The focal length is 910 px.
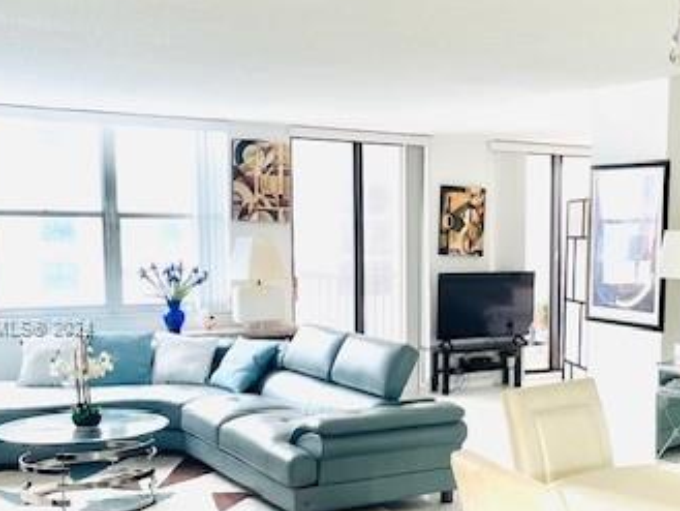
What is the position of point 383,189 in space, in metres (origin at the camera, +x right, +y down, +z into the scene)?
(0.42, -0.61, 8.67)

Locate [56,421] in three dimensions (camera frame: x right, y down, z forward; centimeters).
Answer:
(-157, 94, 534)

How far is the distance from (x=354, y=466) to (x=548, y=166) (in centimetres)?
544

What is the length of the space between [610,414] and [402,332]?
309cm

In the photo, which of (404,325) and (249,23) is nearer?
(249,23)

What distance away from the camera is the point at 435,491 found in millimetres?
4896

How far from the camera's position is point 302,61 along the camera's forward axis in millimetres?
5113

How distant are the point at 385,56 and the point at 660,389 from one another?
2.51 metres

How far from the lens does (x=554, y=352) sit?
30.8 feet

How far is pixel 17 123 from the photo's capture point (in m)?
7.35

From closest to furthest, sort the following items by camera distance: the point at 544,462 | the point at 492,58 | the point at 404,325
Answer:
the point at 544,462 < the point at 492,58 < the point at 404,325

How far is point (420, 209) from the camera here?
866 centimetres

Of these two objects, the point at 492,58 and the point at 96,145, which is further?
the point at 96,145

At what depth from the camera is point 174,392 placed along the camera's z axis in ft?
21.1

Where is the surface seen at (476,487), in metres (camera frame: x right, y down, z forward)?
(0.31, 0.52, 2.01)

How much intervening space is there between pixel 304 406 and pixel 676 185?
8.72 feet

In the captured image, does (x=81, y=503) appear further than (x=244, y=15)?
Yes

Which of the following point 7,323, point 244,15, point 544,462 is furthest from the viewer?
point 7,323

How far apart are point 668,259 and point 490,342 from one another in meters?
3.89

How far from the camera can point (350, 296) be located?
8565 millimetres

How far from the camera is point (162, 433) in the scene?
6.18 metres

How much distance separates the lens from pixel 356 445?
461 centimetres

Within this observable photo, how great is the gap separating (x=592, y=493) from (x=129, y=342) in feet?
16.3
